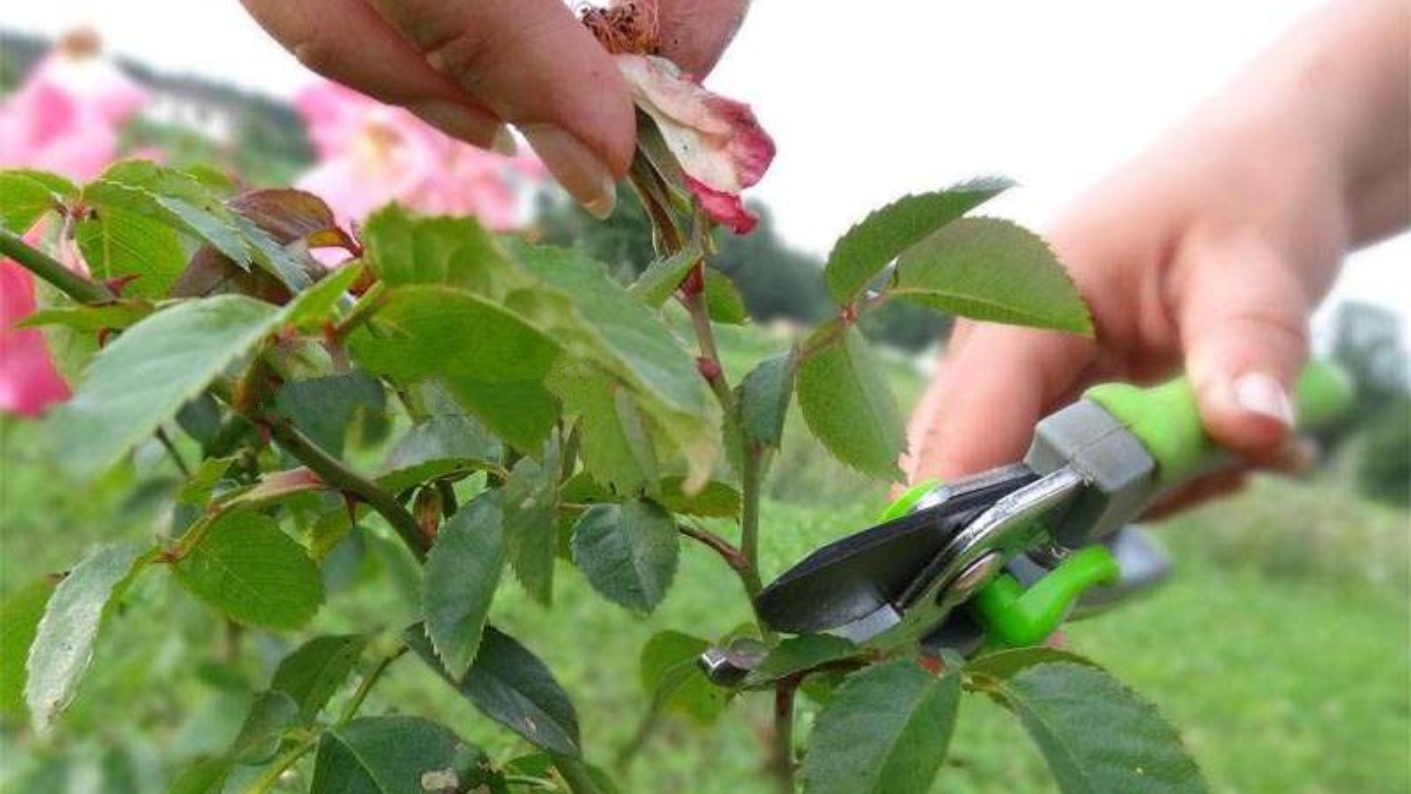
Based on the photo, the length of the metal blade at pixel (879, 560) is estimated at 3 inches.
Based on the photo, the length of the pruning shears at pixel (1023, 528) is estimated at 7 inches.
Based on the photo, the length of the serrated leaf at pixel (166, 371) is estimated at 2 inches.
